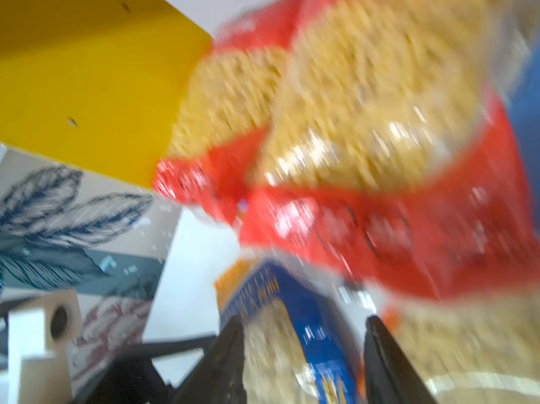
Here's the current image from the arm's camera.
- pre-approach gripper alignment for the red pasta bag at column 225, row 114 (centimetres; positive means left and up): [+7, +1]
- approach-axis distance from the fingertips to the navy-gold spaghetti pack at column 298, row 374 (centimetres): 11
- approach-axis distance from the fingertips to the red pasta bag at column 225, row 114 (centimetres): 18
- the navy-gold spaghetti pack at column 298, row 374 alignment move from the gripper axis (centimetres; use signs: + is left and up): [+0, -21]
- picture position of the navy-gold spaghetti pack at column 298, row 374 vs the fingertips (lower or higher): lower
